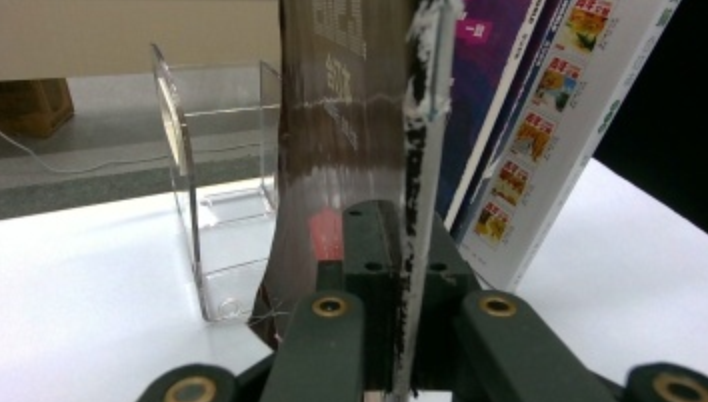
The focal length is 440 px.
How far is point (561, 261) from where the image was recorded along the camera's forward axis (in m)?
0.386

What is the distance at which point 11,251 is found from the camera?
0.325m

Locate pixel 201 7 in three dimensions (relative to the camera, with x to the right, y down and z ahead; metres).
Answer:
(-0.492, -0.623, 1.392)

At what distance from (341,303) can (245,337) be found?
23.8cm

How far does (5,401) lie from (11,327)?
0.055m

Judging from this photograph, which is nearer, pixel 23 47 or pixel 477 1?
pixel 477 1

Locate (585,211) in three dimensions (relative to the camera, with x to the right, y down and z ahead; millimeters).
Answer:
(243, 11, 456)

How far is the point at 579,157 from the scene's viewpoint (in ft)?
0.883

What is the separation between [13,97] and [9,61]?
1.327 feet

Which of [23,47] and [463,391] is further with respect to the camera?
[23,47]

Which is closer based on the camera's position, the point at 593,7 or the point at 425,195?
the point at 425,195

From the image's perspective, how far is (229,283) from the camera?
321 mm

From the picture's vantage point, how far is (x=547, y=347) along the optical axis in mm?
62

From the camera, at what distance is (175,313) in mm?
296

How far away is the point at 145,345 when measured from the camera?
27.4 cm

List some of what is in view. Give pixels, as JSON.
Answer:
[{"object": "clear holder", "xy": [219, 215]}]

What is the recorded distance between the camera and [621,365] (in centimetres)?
30.2

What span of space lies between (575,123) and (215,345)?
266 mm
